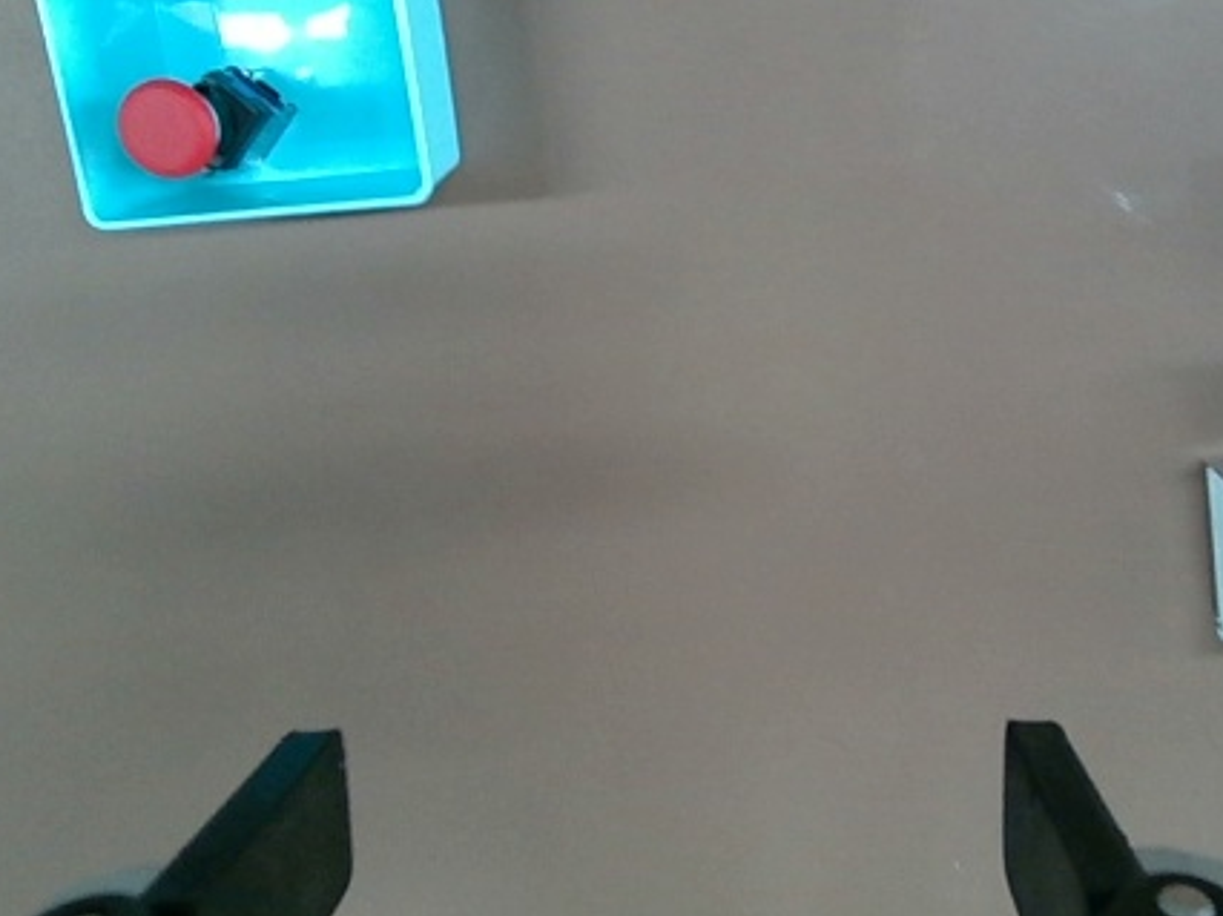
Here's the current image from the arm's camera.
Test: the red button width greater than 2 cm? Yes or no?
Answer: Yes
Let me know the depth of the red button.
Answer: Around 42.9 cm
